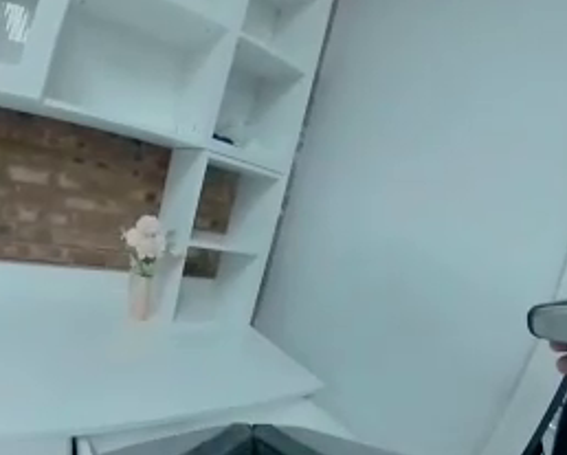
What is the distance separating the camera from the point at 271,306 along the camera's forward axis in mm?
1492

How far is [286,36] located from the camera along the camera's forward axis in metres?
1.114

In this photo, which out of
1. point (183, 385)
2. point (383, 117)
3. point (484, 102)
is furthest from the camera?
point (383, 117)

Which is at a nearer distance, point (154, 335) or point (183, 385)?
point (183, 385)

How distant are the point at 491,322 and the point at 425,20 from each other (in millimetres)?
1059

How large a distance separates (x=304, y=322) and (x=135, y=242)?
2.655ft

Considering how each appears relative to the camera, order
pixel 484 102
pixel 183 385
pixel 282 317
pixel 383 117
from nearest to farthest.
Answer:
pixel 183 385 → pixel 484 102 → pixel 383 117 → pixel 282 317

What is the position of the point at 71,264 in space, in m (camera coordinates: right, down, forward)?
(-0.688, 0.111, 0.948)

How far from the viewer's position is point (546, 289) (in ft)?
2.478

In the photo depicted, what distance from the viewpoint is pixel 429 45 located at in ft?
3.611

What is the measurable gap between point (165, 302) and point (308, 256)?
665 millimetres

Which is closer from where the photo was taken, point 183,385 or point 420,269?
point 183,385

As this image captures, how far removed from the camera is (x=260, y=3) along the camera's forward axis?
1.108 m

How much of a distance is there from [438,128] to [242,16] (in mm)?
691

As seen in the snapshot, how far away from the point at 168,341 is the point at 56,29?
78.1 cm

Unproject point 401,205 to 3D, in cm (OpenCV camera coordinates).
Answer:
(39.8, -7.8, 111.3)

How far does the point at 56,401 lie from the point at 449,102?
131.5 cm

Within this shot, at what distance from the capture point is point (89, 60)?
2.635 ft

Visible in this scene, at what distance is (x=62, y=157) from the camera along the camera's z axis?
0.874 meters

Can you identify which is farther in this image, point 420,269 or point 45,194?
point 420,269

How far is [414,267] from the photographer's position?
3.425 feet

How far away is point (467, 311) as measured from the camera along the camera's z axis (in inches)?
35.49

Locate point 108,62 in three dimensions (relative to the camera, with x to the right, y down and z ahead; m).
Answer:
(-0.488, -0.488, 0.840)
